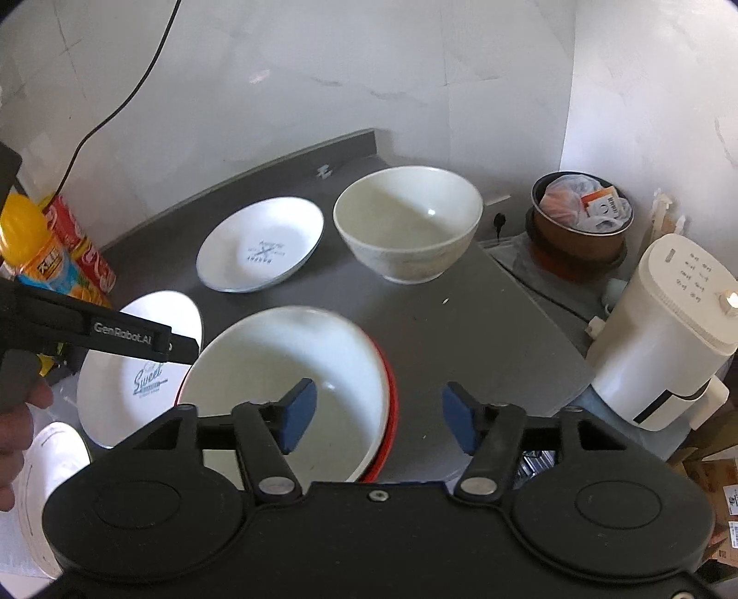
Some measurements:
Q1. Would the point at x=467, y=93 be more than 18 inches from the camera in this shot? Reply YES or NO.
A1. YES

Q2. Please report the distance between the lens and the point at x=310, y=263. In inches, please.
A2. ~16.5 inches

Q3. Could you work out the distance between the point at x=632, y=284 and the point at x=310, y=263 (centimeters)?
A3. ~44.5 centimeters

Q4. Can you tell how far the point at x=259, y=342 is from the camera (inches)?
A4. ~9.5 inches

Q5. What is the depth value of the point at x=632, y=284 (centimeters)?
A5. ~39.0 centimeters

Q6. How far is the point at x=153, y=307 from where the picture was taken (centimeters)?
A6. ~36.9 centimeters

